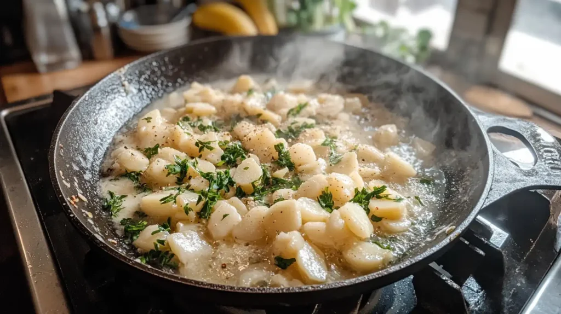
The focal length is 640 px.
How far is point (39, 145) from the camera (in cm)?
63.2
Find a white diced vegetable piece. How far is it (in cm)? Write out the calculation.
Location: (367, 257)
Edges: (343, 256), (391, 257)
Size in pixels = √((391 − 343)² + (257 − 256)²) = 48 px
Physical size ≈ 3.7 cm
Depth = focal length × physical size ÷ size in pixels = 640 × 3.7 ÷ 48 = 49.3 cm
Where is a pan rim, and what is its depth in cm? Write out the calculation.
Location: (297, 289)
Edges: (51, 182), (479, 209)
Size in pixels = √((479 − 51)² + (209 − 182)²) = 429 px
Physical size ≈ 30.1 cm
Depth = focal length × physical size ÷ size in pixels = 640 × 30.1 ÷ 429 = 44.9 cm
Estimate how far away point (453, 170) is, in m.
0.596
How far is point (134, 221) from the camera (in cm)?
54.0
